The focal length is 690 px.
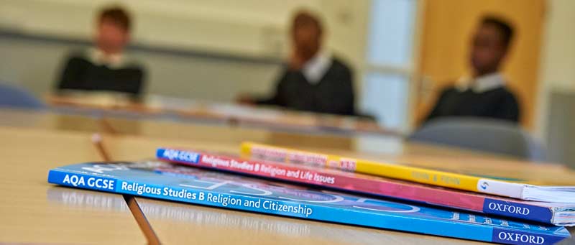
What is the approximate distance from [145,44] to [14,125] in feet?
14.6

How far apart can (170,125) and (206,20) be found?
13.1ft

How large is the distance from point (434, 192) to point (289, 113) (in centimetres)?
270

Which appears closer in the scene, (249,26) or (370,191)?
(370,191)

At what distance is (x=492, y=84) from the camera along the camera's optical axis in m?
3.93

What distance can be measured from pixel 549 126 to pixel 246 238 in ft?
20.4

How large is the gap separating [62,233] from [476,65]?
12.9 feet

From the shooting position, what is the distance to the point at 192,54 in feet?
18.4

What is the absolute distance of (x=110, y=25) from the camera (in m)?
4.88

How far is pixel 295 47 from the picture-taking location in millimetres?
5082

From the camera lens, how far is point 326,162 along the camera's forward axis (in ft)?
2.07

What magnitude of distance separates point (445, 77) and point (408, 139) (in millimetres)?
3410

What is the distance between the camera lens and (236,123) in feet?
7.71

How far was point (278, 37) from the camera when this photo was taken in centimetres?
574

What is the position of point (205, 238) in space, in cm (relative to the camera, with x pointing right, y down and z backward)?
(-5, 6, -38)

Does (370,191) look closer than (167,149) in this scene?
Yes

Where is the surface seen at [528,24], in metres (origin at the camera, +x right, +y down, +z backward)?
(2.11, -0.86, -6.06)

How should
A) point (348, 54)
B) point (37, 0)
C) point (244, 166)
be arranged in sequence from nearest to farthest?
1. point (244, 166)
2. point (37, 0)
3. point (348, 54)

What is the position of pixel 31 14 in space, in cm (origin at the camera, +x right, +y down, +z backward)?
(-186, -78, -503)

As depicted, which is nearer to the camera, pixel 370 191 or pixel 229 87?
pixel 370 191

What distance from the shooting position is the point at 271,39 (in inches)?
225

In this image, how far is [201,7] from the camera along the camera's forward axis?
5648 mm

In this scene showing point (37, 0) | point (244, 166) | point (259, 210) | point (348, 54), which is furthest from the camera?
point (348, 54)
